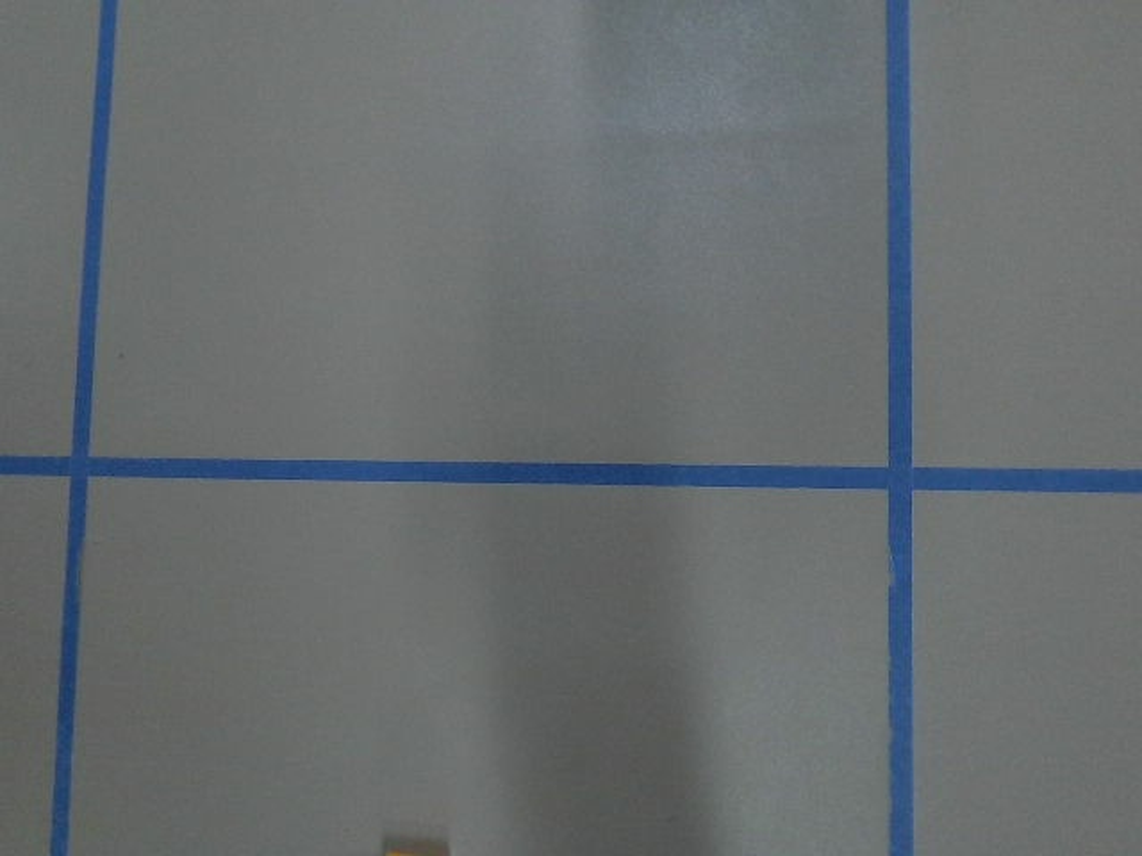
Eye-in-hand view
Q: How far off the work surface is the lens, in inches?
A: 14.8
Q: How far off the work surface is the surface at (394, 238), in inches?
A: 0.0
